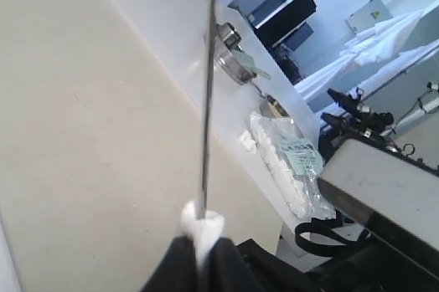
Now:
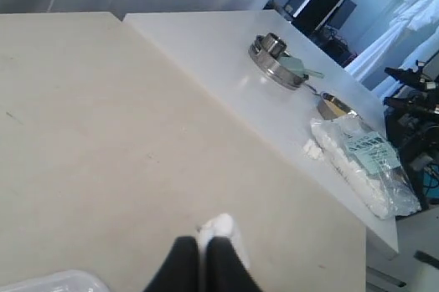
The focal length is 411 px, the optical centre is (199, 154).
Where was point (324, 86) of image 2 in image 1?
[269, 89]
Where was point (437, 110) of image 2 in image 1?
[367, 134]
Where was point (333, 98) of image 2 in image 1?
[275, 102]
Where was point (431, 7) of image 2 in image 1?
[378, 47]
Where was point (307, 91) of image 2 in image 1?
[252, 90]
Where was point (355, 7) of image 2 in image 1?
[312, 33]
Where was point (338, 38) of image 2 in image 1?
[291, 59]
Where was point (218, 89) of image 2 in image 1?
[166, 59]
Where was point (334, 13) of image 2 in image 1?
[292, 35]
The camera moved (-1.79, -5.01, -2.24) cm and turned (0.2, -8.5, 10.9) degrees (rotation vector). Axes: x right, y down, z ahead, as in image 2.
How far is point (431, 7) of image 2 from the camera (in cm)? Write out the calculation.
Same point in image 1: (378, 47)
Lens distortion: small
With the camera's turn undone = (378, 47) rotated by (-0.2, 8.5, -10.9) degrees = (429, 0)
Disparity in y = 0 - 7 = -7 px, too small to triangulate
Depth ≈ 313.5 cm
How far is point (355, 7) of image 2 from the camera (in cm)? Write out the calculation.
Same point in image 1: (312, 33)
Lens distortion: small
With the camera's turn undone = (312, 33) rotated by (-0.2, 8.5, -10.9) degrees = (354, 3)
Disparity in y = 3 - 7 = -4 px, too small to triangulate
Depth ≈ 519.6 cm
